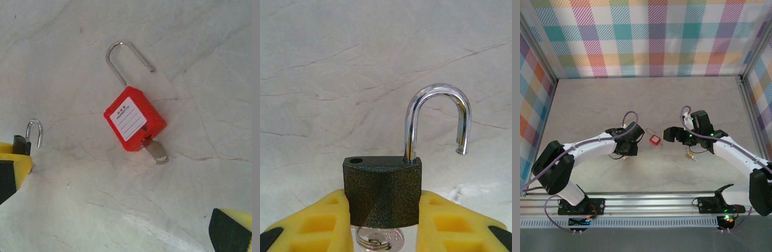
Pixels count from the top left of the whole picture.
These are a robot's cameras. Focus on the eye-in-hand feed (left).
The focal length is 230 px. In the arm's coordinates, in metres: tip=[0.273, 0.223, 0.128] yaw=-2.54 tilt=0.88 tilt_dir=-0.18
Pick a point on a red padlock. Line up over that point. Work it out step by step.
Red padlock: at (134, 118)
Where the gripper would land: (195, 192)
Offset right in the image ≈ -0.041 m
Offset up in the image ≈ 0.061 m
Image right, in the arm's axes = (cos(yaw), sin(yaw)) = (cos(-2.54), sin(-2.54)) = (-0.824, -0.566)
Image up, in the arm's axes = (-sin(yaw), cos(yaw)) = (0.566, -0.824)
Move = offset right · image right + offset up · image up = -0.041 · (-0.824, -0.566) + 0.061 · (0.566, -0.824) = (0.068, -0.027) m
New position = tip + move = (0.273, 0.223) + (0.068, -0.027) = (0.341, 0.196) m
Length of the move = √(0.068² + (-0.027)²) = 0.073 m
Lined up to begin with (within 0.02 m)? 0.073 ≥ 0.02, so no
